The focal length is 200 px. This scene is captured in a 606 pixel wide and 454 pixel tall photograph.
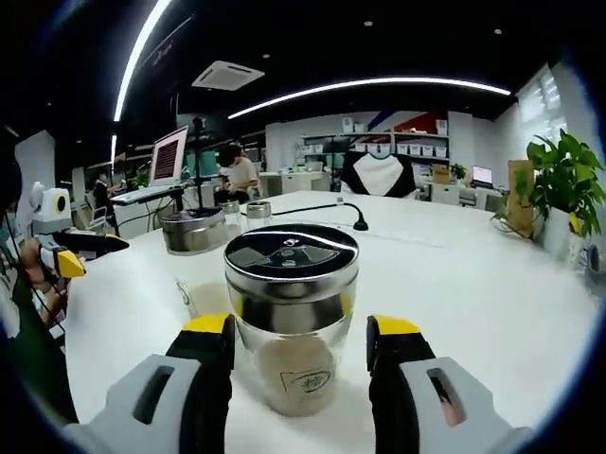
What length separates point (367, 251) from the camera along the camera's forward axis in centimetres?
35.4

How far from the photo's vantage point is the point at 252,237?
3.20 inches

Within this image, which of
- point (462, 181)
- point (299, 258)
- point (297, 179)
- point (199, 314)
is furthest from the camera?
point (297, 179)

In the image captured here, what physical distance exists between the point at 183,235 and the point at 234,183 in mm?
2327

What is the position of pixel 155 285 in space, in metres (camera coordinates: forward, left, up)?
(0.239, 0.225, -0.090)

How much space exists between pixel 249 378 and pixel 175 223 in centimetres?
13.2

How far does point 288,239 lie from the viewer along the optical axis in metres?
0.081

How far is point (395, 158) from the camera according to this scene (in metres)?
1.108

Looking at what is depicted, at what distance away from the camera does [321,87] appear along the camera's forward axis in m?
3.172

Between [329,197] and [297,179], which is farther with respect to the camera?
[297,179]

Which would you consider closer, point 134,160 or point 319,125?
point 134,160

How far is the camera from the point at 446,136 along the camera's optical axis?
129.06 inches

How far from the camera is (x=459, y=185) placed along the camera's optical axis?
1.955 meters

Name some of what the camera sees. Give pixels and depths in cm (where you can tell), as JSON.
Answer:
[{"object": "seasoning bottle", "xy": [292, 317], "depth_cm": 5.7}, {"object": "small label", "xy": [311, 380]}]

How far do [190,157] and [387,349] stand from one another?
6.885 feet

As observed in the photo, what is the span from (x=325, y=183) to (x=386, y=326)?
4081 millimetres

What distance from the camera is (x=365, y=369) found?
0.418 ft

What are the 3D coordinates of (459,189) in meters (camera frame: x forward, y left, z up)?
(1.947, -2.026, 0.476)
